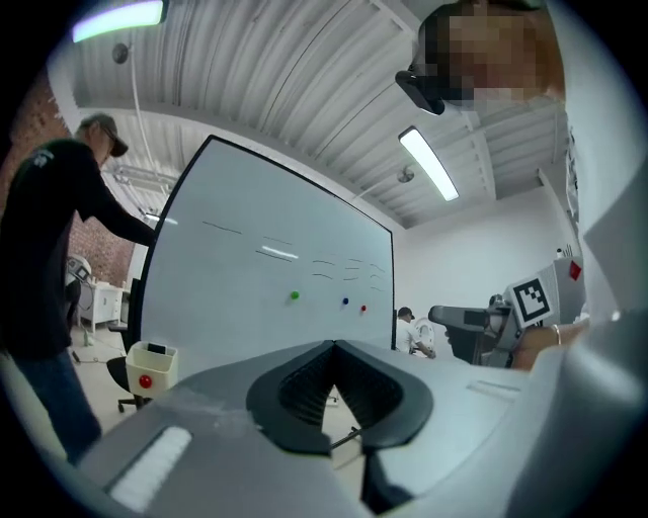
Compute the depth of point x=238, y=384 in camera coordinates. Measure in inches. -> 1.9
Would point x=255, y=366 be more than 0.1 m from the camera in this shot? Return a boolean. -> false
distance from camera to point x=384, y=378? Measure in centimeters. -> 5.7
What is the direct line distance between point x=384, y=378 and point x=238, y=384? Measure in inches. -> 2.5
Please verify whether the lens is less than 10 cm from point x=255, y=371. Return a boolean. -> true
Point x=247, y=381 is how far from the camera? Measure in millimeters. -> 51
